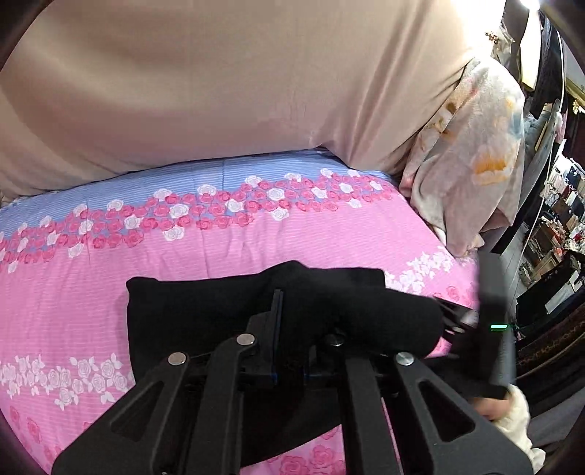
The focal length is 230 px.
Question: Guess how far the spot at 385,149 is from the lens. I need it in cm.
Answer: Roughly 57.1 centimetres.

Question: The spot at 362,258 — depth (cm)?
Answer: Its depth is about 39.7 centimetres.

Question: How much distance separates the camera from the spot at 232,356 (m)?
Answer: It's about 0.069 metres away.

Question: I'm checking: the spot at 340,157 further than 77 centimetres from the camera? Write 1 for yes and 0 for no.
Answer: 0

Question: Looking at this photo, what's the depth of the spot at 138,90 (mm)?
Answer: 228 millimetres from the camera.

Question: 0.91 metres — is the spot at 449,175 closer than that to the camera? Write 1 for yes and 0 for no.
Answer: 1

